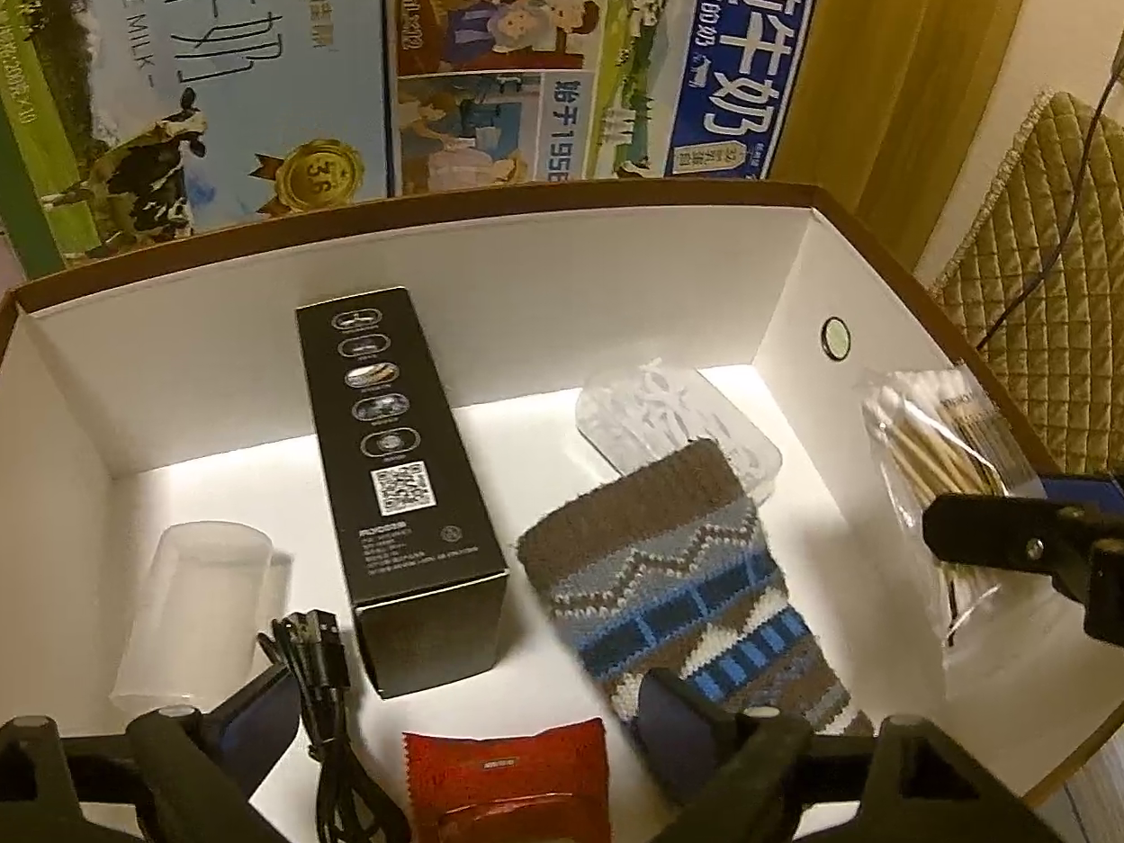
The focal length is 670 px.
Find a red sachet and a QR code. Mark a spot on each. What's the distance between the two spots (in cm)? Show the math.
Red sachet: pixel (515, 791), depth ≈ 20.1 cm
QR code: pixel (405, 490), depth ≈ 19.4 cm
Difference across the image ≈ 10.1 cm
Depth difference = 20.1 - 19.4 = 0.7 cm
Straight-line distance = √(difference across the image² + depth difference²) = √(10.1² + 0.7²) = 10.1 cm
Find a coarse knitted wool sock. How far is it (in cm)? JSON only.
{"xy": [655, 571], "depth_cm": 21.6}
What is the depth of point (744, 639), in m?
0.224
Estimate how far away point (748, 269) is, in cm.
27.9
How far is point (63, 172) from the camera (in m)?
0.248
